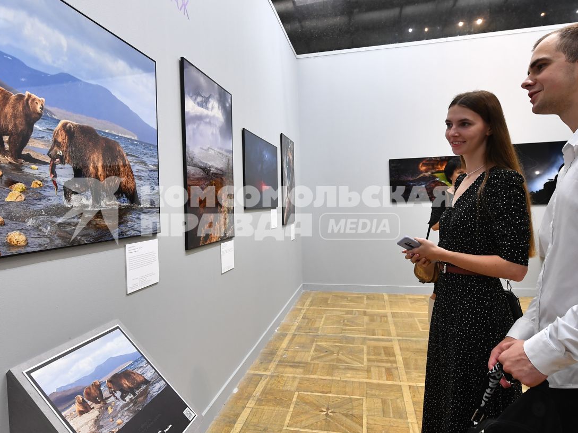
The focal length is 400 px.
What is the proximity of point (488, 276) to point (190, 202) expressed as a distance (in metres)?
1.60

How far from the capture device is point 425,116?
6.62 meters

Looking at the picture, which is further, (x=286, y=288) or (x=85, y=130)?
(x=286, y=288)

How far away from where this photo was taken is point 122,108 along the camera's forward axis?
170cm

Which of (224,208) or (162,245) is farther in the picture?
(224,208)

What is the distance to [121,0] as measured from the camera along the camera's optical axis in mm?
1743

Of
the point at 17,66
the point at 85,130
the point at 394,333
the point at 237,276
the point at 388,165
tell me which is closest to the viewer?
the point at 17,66

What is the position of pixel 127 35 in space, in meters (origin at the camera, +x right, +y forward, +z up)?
(-0.75, 1.79, 0.84)

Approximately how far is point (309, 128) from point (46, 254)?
603cm

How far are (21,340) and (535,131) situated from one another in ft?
23.5

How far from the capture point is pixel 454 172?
6316 mm

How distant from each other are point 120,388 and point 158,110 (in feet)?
4.45

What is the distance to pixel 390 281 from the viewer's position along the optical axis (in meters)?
6.83

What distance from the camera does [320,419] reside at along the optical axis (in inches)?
113

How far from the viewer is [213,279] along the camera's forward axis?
2.83m

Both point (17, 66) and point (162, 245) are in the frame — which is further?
point (162, 245)

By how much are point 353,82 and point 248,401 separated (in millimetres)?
5375

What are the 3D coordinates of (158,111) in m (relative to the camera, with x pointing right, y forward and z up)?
(-0.69, 2.06, 0.56)

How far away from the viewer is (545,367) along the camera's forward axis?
110cm

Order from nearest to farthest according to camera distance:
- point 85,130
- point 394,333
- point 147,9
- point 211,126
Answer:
point 85,130
point 147,9
point 211,126
point 394,333

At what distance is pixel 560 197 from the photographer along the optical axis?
1291 millimetres

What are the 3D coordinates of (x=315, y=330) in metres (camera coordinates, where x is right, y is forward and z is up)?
(0.27, 4.87, -1.35)

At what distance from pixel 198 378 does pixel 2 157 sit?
6.28 feet
